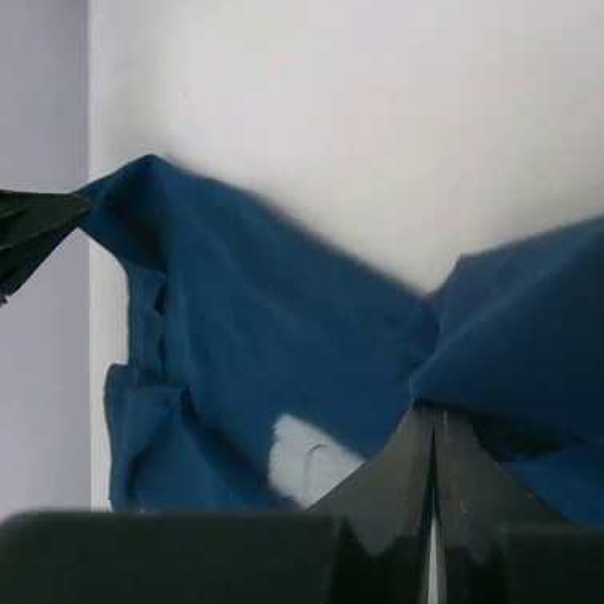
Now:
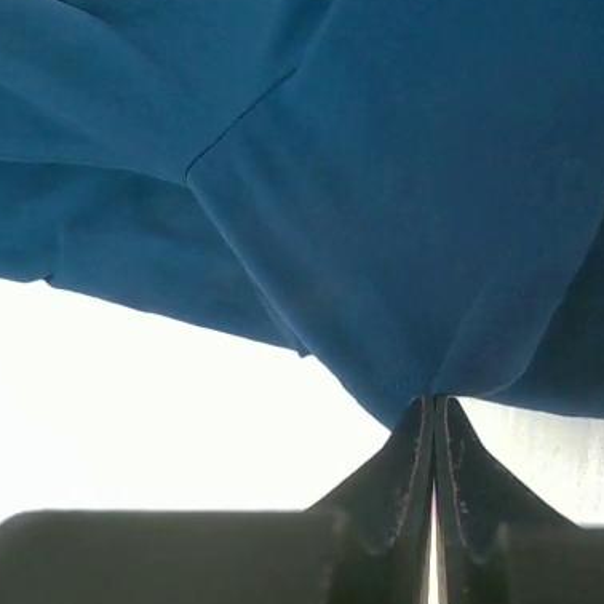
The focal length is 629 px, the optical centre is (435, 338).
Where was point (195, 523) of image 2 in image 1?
on the gripper
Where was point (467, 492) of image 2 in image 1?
on the gripper
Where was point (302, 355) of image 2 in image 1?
out of view
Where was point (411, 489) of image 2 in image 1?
on the gripper
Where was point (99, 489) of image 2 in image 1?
out of view
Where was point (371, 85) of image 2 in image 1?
out of view
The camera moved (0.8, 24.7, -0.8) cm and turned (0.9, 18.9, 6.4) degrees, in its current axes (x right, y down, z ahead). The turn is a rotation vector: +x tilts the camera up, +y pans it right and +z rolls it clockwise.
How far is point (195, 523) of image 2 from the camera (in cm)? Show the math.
In image 1: it moves with the camera, so can't triangulate
Depth ≈ 3.5 cm
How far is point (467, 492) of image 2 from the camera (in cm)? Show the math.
In image 1: it moves with the camera, so can't triangulate
Depth ≈ 8.9 cm
